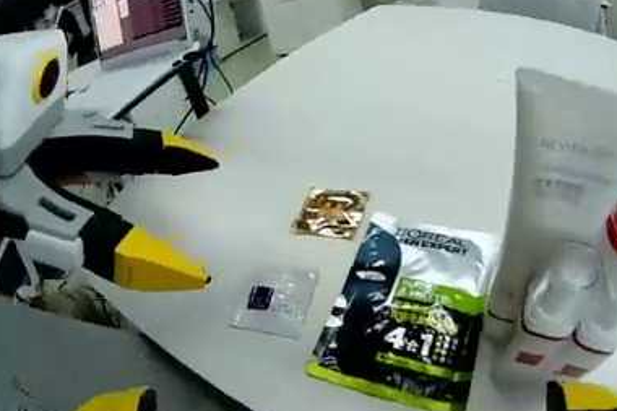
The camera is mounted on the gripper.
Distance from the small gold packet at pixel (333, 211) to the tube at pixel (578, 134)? approx. 254 millimetres
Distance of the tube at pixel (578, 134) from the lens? approx. 105 millimetres
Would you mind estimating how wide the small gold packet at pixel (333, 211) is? approx. 65 millimetres
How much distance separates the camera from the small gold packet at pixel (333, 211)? approx. 336 millimetres
